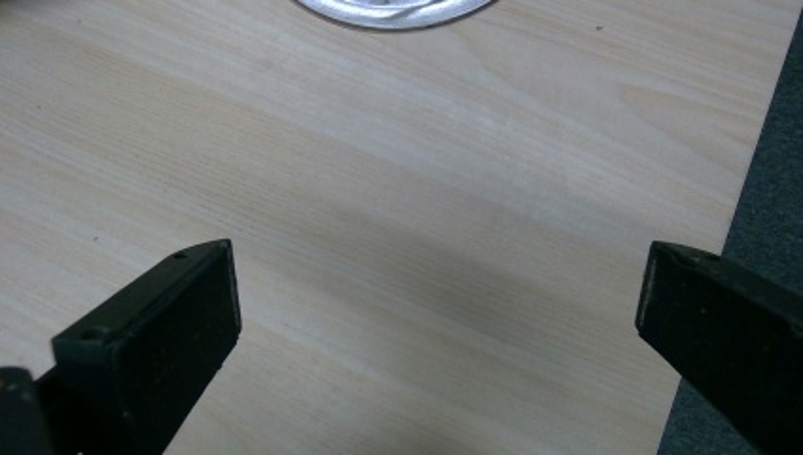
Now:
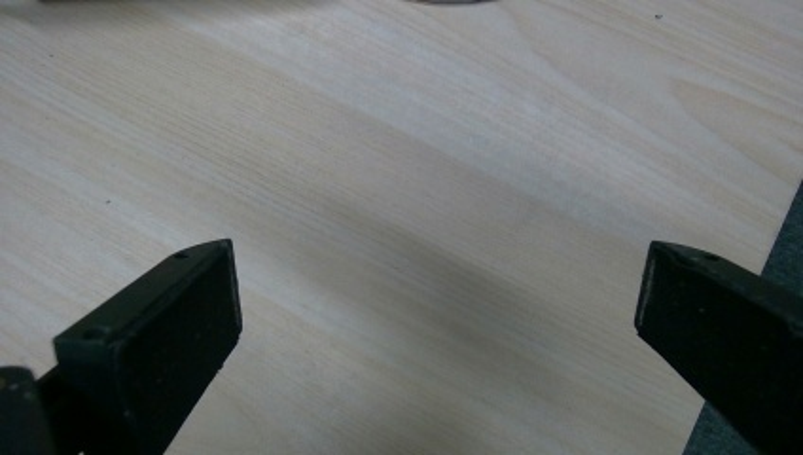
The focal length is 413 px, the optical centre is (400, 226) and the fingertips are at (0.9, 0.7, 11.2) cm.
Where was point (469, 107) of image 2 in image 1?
[429, 125]
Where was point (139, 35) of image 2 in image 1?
[119, 82]
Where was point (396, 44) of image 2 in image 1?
[357, 72]
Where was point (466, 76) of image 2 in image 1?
[424, 96]
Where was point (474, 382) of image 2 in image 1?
[453, 386]
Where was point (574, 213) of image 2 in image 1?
[536, 216]
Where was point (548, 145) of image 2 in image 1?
[506, 154]
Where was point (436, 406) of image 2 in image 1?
[417, 413]
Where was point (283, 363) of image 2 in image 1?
[267, 380]
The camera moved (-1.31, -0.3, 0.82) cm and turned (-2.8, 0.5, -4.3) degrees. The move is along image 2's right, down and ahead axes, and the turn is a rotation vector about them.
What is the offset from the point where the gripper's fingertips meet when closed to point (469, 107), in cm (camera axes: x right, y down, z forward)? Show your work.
Match in image 1: (429, 125)
Lens distortion: small
Without the rotation = (429, 125) rotated by (2.8, -0.5, 4.3) degrees = (434, 106)
Disparity in x = 434 - 469 = -35 px
Pixels from centre = 434 - 400 = 34 px
Depth = (focal length * move right - pixels from centre * move ahead) / disparity = (413 * (-1.31) - 34 * 0.82) / (-35) = (-541.03 - 27.88) / (-35) = -568.91 / (-35) = 16.3 cm
Right of the camera = (x - centre x) * depth / focal length = (469 - 400) * 16.3 / 413 = 2.7 cm
Down from the camera = (y - centre y) * depth / focal length = (107 - 226) * 16.3 / 413 = -4.7 cm
Offset = (right, down, depth) - fingertips = (2.7, -4.7, 16.3) - (0.9, 0.7, 11.2) = (1.8, -5.4, 5.1) cm
Between the fingers? no
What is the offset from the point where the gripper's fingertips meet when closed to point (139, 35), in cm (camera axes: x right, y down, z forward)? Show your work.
Match in image 1: (119, 82)
Lens distortion: small
Without the rotation = (119, 82) rotated by (2.8, -0.5, 4.3) degrees = (121, 36)
Disparity in x = 121 - 139 = -18 px
Pixels from centre = 121 - 400 = -279 px
Depth = (focal length * move right - pixels from centre * move ahead) / disparity = (413 * (-1.31) - (-279) * 0.82) / (-18) = (-541.03 - (-228.78)) / (-18) = -312.25 / (-18) = 17.3 cm
Right of the camera ~ -11.1 cm
Down from the camera ~ -8.1 cm
Offset = (right, down, depth) - fingertips = (-11.1, -8.1, 17.3) - (0.9, 0.7, 11.2) = (-12.0, -8.8, 6.1) cm
Between the fingers? no
